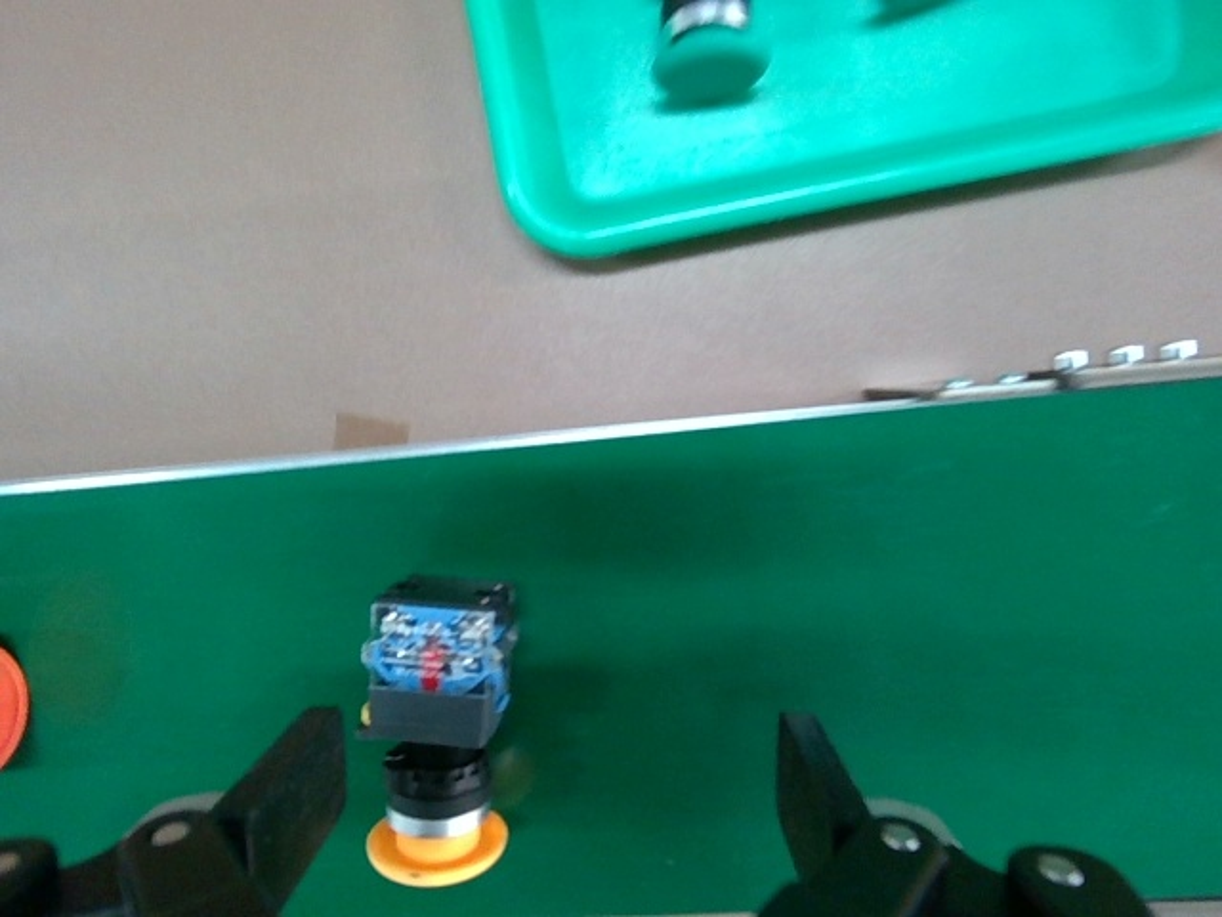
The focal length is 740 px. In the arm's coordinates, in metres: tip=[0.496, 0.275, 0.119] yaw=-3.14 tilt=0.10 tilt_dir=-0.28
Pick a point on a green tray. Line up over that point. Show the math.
Green tray: pixel (875, 106)
Where the gripper would land: (594, 649)
Error right in the image ≈ 0.094 m
Error up in the image ≈ 0.175 m
Image right, in the arm's axes = (cos(yaw), sin(yaw)) = (cos(-3.14), sin(-3.14)) = (-1.000, -0.002)
Image up, in the arm's axes = (-sin(yaw), cos(yaw)) = (0.002, -1.000)
Move = error right × image right + error up × image up = 0.094 × (-1.000, -0.002) + 0.175 × (0.002, -1.000) = (-0.094, -0.175) m
Goal = tip + move = (0.496, 0.275) + (-0.094, -0.175) = (0.402, 0.100) m
Length of the move = √((-0.094)² + (-0.175)²) = 0.199 m
Lined up before the move (within 0.02 m)? 0.199 ≥ 0.02, so no
